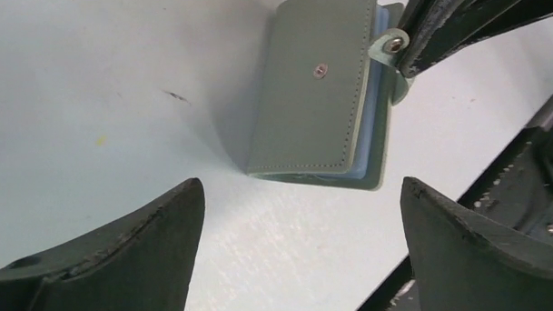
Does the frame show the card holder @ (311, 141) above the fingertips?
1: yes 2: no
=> 1
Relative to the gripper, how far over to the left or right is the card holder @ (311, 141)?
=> Right by 0.004m.
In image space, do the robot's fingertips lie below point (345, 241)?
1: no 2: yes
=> 1
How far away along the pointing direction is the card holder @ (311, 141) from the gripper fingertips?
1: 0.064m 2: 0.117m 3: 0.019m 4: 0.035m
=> 4
